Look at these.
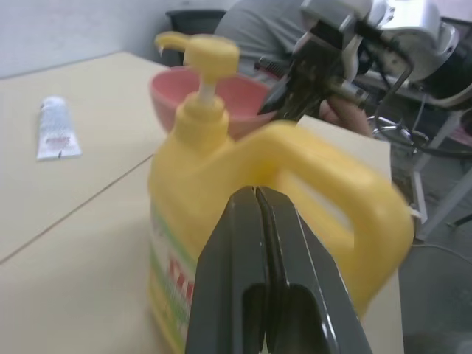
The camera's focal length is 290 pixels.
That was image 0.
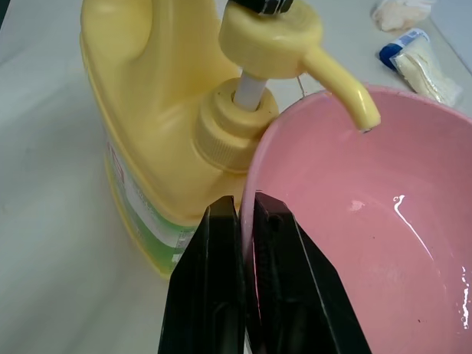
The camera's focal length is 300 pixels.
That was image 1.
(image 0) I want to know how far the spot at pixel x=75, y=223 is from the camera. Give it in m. 0.313 metres.
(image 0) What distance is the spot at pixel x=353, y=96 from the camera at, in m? 0.262 metres.
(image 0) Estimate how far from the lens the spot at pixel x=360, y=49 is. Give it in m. 0.288 metres.
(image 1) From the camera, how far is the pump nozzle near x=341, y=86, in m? 0.080 metres.
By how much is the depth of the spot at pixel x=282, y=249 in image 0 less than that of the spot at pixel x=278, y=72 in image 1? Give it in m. 0.023 metres.
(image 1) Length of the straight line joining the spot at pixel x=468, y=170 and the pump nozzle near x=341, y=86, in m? 0.092 metres.
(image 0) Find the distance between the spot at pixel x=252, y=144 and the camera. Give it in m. 0.115 metres.
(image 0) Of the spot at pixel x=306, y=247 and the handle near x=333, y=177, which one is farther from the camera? The handle near x=333, y=177.
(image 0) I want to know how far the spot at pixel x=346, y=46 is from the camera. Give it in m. 0.255 metres.
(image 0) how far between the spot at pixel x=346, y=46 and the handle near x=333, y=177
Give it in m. 0.203 metres.
